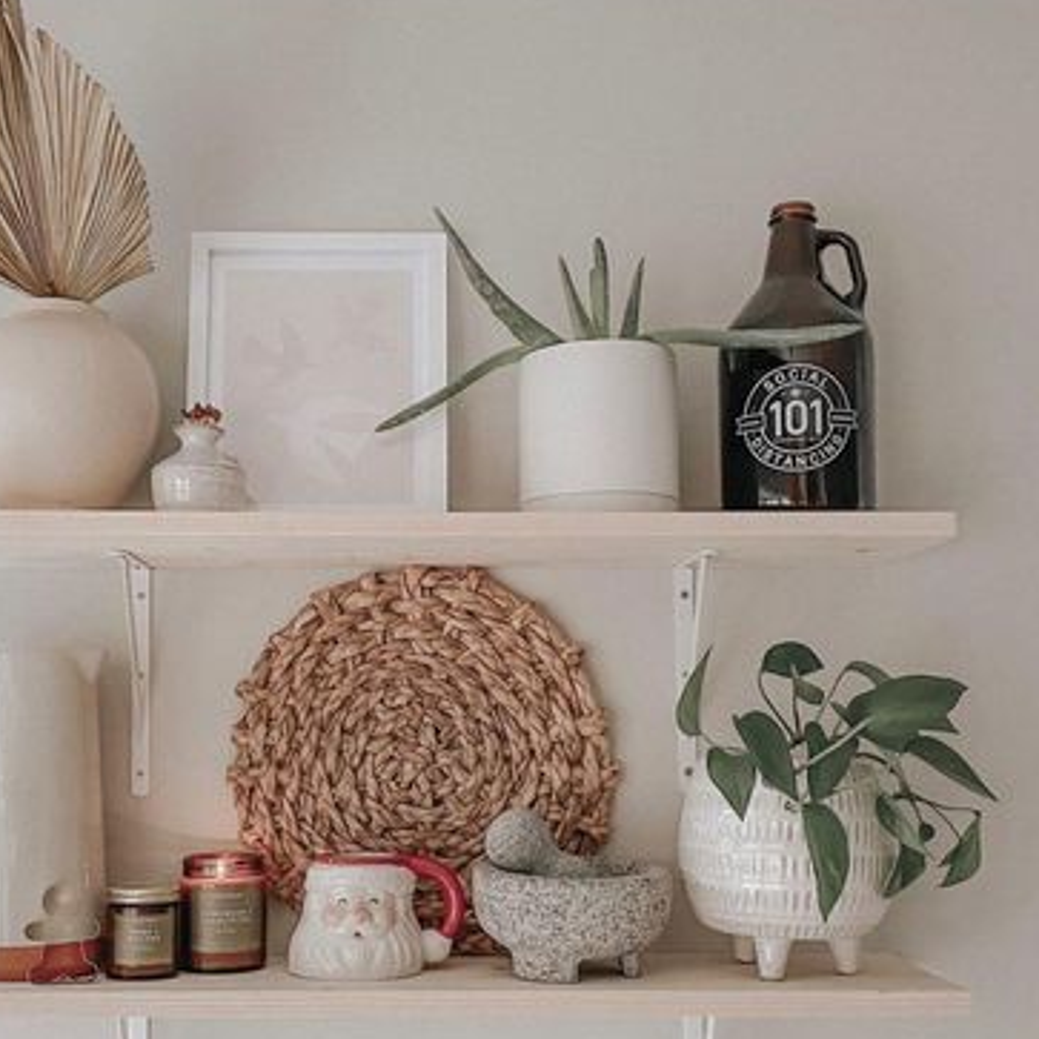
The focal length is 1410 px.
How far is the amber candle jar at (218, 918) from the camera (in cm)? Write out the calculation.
Edges: (223, 849), (223, 973)
Actual span ≈ 10.4 cm
Span in the image = 973 − 849 = 124 px
Depth = focal length × actual span ÷ span in the image = 1410 × 10.4 ÷ 124 = 118.3 cm
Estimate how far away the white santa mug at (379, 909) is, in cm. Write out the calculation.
Edges: (298, 917), (465, 917)
Actual span ≈ 13.7 cm
Span in the image = 465 − 298 = 167 px
Depth = focal length × actual span ÷ span in the image = 1410 × 13.7 ÷ 167 = 115.7 cm
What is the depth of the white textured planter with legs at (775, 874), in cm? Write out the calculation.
Edges: (764, 784), (764, 980)
Actual span ≈ 15.7 cm
Span in the image = 980 − 784 = 196 px
Depth = focal length × actual span ÷ span in the image = 1410 × 15.7 ÷ 196 = 112.9 cm
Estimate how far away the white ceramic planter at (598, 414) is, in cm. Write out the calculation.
Edges: (598, 340), (598, 509)
Actual span ≈ 14.3 cm
Span in the image = 509 − 340 = 169 px
Depth = focal length × actual span ÷ span in the image = 1410 × 14.3 ÷ 169 = 119.3 cm
